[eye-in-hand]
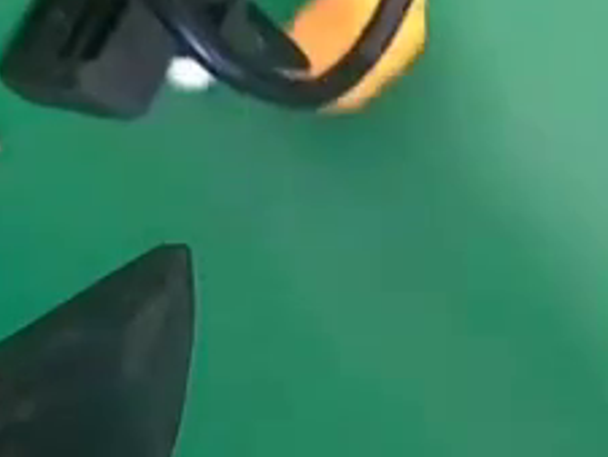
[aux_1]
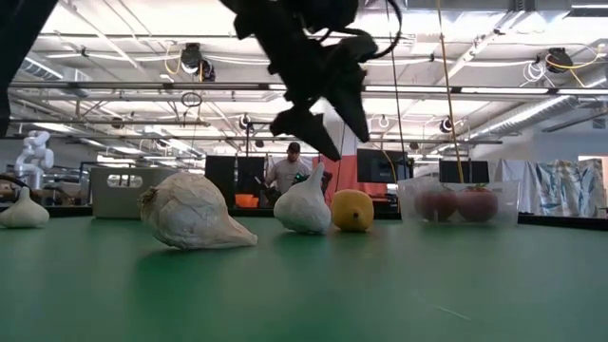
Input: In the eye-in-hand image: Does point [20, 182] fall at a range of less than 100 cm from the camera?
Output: yes
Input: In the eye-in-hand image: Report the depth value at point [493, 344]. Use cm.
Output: 41.6
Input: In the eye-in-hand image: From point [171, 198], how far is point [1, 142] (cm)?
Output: 9.9
